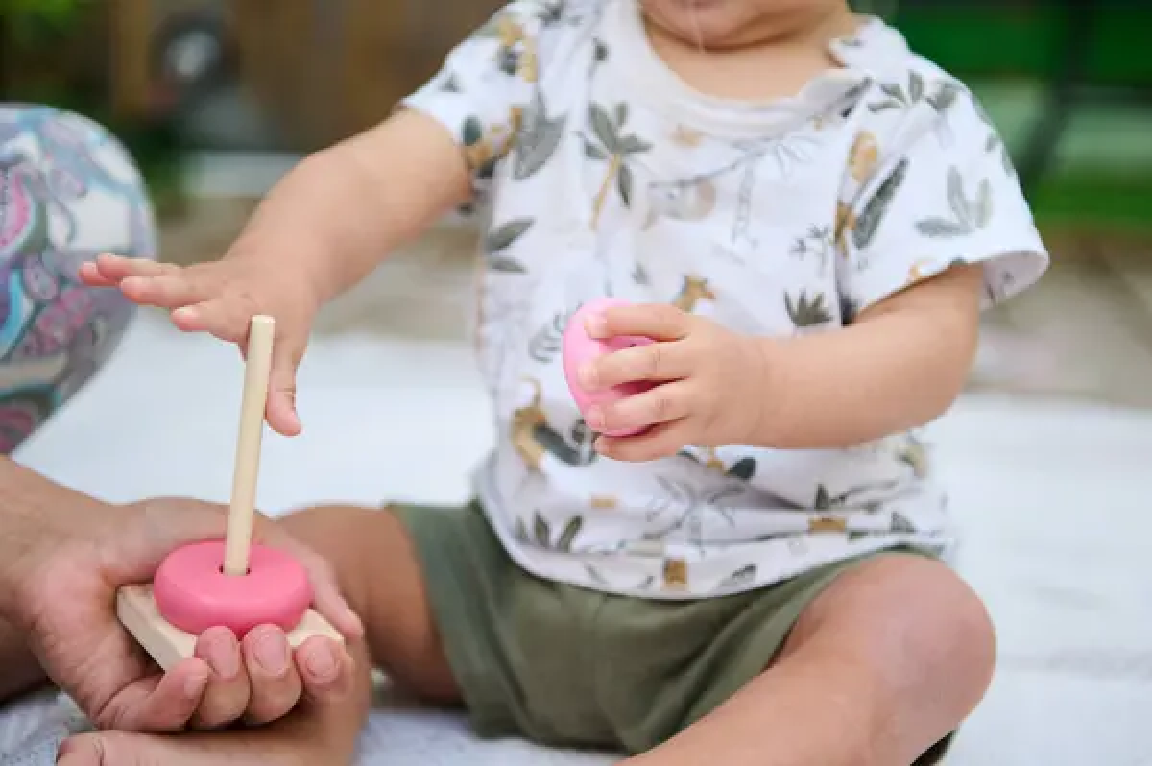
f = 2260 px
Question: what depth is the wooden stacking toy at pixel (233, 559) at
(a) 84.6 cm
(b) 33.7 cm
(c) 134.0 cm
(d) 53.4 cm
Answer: a

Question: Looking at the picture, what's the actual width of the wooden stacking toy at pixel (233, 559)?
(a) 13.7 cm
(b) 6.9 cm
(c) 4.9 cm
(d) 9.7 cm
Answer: b

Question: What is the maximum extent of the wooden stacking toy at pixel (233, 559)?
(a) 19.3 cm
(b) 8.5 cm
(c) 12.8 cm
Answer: c

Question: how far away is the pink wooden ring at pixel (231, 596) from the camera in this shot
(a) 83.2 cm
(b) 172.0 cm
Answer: a

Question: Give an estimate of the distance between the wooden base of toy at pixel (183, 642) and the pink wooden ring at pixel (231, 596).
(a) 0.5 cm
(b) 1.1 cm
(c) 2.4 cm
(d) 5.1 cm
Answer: c

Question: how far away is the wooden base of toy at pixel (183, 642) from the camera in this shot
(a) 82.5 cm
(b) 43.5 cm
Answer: a

